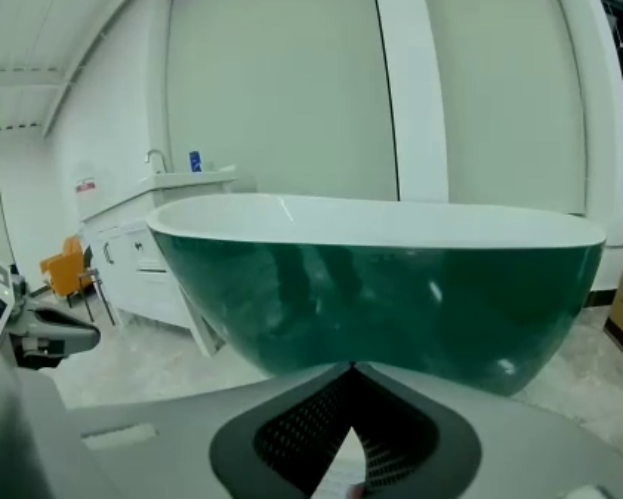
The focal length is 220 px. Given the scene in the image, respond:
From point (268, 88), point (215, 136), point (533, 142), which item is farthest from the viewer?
point (215, 136)

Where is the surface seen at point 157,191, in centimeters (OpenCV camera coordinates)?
(-54.0, -19.8, 72.9)

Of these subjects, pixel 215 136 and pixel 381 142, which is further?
pixel 215 136

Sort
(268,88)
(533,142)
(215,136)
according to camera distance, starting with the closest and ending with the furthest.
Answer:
(533,142) → (268,88) → (215,136)

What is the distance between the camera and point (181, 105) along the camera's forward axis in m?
1.313

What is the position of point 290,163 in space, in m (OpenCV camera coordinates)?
(-0.120, -0.457, 1.180)

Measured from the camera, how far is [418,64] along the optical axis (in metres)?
0.672

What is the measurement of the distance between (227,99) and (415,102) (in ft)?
3.407

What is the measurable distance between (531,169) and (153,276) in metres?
1.780

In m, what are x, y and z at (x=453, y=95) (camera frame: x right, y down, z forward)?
(0.637, -0.756, 0.810)

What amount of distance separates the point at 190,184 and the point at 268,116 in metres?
0.581

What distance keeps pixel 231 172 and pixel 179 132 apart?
740 millimetres

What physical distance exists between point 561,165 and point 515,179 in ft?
0.958

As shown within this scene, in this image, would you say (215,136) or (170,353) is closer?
(170,353)

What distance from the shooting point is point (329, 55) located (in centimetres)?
89.5

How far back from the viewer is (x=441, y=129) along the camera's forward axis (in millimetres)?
731

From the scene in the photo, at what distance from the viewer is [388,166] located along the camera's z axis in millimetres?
998

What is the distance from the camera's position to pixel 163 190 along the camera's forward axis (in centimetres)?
75.0

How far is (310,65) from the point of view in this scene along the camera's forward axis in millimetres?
948

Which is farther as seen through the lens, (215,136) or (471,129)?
(215,136)

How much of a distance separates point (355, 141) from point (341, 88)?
0.888ft

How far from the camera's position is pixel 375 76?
0.859 meters

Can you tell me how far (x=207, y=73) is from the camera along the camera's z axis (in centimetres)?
116.0
